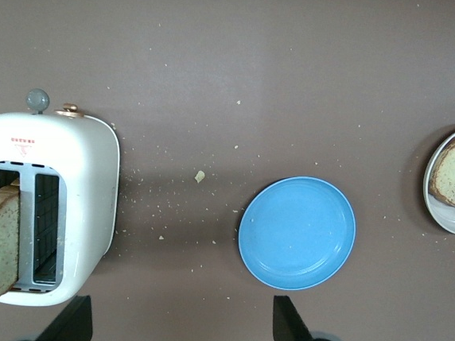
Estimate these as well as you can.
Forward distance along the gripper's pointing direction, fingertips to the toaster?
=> 16.8 cm
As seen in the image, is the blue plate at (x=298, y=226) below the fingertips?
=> no
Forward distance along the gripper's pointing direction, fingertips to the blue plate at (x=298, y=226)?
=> 36.4 cm
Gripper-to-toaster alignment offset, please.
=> left: 13.7 cm, then up: 7.9 cm
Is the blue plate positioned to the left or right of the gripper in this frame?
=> right
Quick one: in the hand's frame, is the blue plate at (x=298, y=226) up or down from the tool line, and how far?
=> down: 3.9 cm
